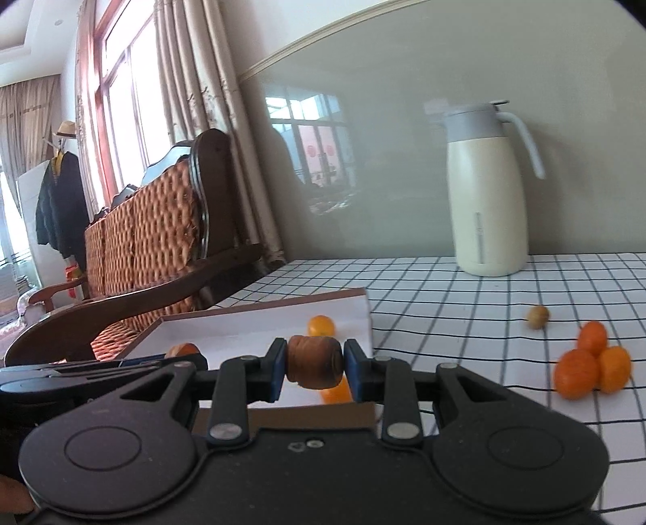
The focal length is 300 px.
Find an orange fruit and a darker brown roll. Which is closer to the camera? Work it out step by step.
Orange fruit: at (321, 325), depth ≈ 35.2 cm
Darker brown roll: at (313, 355), depth ≈ 12.4 cm
Depths: 12.4 < 35.2
Answer: darker brown roll
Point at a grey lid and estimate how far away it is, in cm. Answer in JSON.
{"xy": [472, 124], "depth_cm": 36.0}
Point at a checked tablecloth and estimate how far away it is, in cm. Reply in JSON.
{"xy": [464, 307], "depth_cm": 36.0}
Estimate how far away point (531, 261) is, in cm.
42.7
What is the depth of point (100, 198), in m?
1.54
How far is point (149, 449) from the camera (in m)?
0.05
